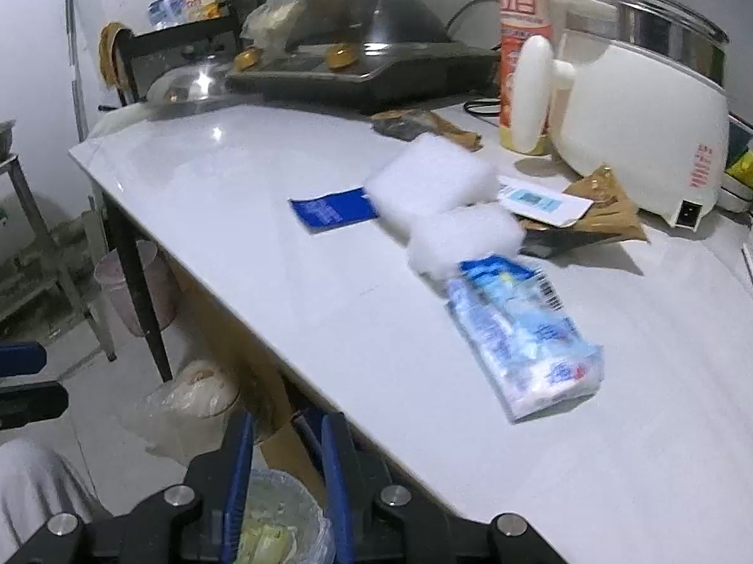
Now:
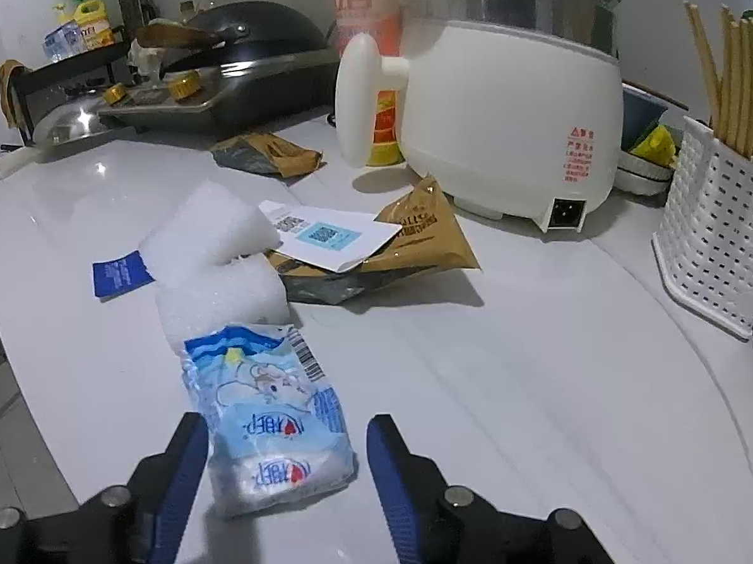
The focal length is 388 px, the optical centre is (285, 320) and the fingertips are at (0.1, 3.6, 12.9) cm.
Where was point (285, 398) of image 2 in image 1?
[553, 315]
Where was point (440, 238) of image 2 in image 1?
[624, 213]
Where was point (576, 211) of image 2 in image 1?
[694, 214]
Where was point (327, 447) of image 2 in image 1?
[591, 356]
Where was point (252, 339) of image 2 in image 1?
[511, 268]
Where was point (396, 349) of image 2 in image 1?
[597, 297]
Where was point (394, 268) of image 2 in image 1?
[594, 231]
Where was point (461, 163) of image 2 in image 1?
[615, 159]
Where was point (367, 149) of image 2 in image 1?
[535, 137]
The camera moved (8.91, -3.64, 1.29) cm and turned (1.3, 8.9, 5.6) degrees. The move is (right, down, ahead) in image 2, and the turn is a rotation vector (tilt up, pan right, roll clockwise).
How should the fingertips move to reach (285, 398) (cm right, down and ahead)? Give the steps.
Same point in image 1: (553, 315)
Lens distortion: too large to triangulate
Depth: about 13.8 cm
Right of the camera = (x - centre x) * depth / focal length = (285 - 285) * 13.8 / 388 = 0.0 cm
Down from the camera = (y - centre y) * depth / focal length = (398 - 320) * 13.8 / 388 = 2.8 cm
Offset = (right, down, depth) - fingertips = (0.0, 2.8, 13.8) - (0.1, 3.6, 12.9) = (-0.1, -0.8, 0.9) cm
Between the fingers? maybe
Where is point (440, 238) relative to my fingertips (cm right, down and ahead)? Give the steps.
Same point in image 1: (624, 213)
Lens distortion: too large to triangulate
Depth: about 16.8 cm
Right of the camera: about 7.2 cm
Down from the camera: about -3.8 cm
Offset = (right, down, depth) - fingertips = (7.2, -3.8, 16.8) - (0.1, 3.6, 12.9) = (7.1, -7.4, 3.9) cm
Between the fingers? no
